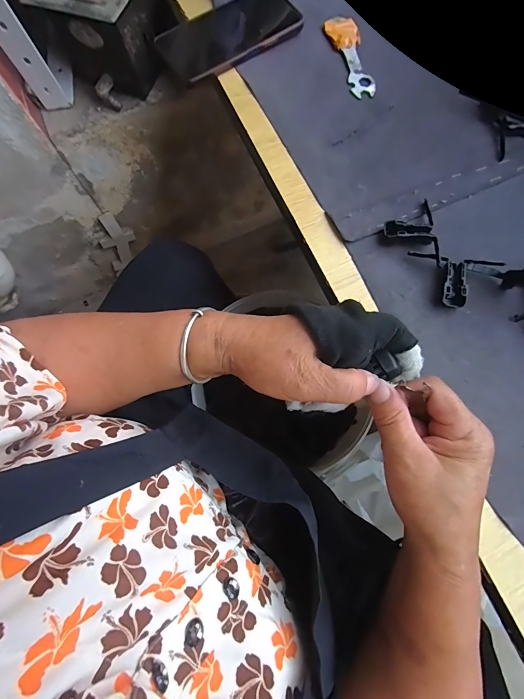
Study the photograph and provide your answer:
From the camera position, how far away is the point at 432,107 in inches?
14.83

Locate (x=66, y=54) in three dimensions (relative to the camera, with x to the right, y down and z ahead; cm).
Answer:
(-29.1, -43.8, 50.0)

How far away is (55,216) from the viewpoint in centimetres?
60.8

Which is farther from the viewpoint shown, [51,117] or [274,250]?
[274,250]

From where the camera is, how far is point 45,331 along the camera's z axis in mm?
254

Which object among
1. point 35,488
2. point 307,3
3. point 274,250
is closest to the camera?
point 35,488

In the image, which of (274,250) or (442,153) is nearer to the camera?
(442,153)

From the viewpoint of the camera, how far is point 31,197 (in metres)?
0.553

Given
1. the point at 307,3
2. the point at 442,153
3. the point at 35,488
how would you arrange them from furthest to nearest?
1. the point at 307,3
2. the point at 442,153
3. the point at 35,488

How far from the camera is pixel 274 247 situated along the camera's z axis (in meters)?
0.923

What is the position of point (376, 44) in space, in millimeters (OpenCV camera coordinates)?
(136, -360, 398)

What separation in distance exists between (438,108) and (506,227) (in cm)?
15.9

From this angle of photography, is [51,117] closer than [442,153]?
No

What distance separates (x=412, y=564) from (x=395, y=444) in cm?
8.5

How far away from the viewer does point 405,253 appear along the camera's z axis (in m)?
0.329

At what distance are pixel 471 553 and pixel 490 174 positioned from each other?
360 mm

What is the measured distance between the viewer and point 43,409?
203 mm

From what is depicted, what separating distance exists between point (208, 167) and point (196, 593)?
2.185 ft

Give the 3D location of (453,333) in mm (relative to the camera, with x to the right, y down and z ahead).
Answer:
(176, -15, 310)

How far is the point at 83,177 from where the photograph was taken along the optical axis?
55.7 cm

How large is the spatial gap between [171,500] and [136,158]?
572 millimetres

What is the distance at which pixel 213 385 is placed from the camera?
58.9 cm

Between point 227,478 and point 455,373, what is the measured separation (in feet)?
0.713
